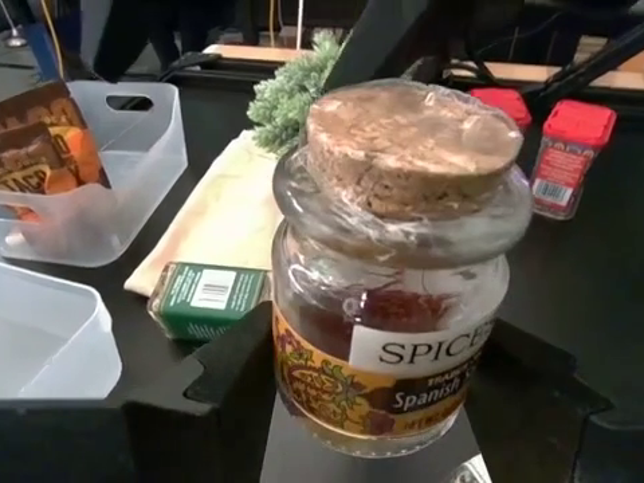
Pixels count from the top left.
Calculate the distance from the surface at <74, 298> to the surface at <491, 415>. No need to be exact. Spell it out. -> two hundred sixty-seven millimetres
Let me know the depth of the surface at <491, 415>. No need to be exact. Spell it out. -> seventy-nine millimetres
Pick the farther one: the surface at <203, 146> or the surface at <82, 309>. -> the surface at <203, 146>
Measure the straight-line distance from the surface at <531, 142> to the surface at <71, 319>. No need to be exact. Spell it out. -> four hundred seventy-eight millimetres
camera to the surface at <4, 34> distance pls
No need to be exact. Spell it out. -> three thousand five hundred thirty-seven millimetres
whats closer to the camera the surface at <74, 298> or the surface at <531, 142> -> the surface at <74, 298>
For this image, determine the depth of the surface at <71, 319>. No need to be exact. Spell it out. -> two hundred ninety millimetres
